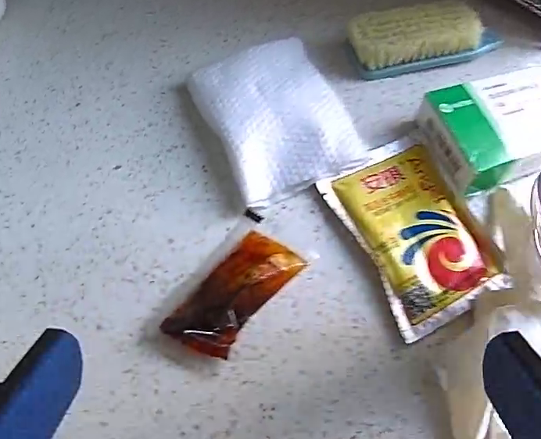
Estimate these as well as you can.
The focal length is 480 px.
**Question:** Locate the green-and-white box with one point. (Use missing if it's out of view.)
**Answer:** (475,135)

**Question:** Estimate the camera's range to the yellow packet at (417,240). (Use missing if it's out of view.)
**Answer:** 24cm

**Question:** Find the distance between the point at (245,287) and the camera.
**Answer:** 22cm

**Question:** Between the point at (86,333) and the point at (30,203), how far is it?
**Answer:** 8cm

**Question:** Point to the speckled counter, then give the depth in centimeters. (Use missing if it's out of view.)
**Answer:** (37,174), 25cm

